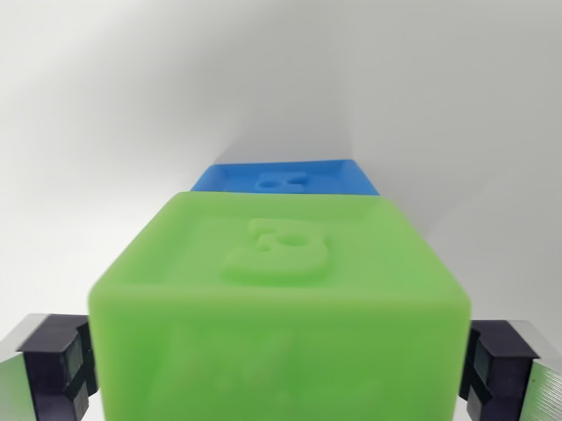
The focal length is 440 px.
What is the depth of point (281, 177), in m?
0.144
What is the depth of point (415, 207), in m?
0.169
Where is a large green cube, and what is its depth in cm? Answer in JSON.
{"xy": [250, 307], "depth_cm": 6.4}
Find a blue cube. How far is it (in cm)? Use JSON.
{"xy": [328, 177], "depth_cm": 14.4}
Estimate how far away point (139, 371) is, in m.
0.066
